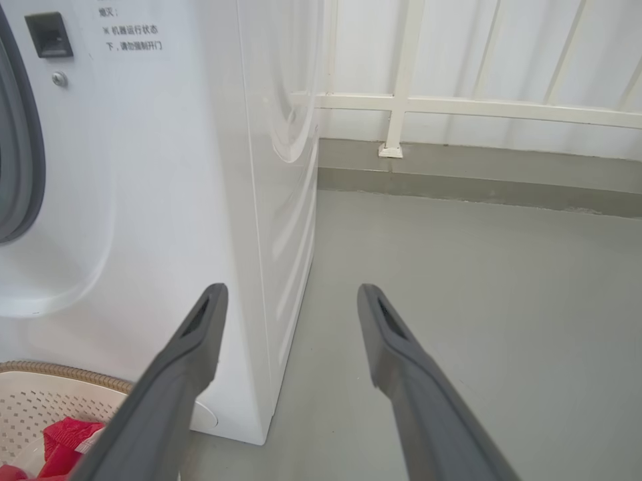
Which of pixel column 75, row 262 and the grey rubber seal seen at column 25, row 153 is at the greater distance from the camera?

pixel column 75, row 262

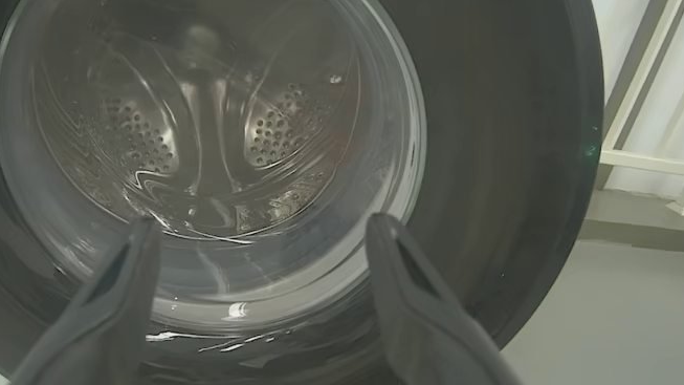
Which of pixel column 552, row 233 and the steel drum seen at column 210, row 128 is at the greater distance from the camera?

steel drum seen at column 210, row 128

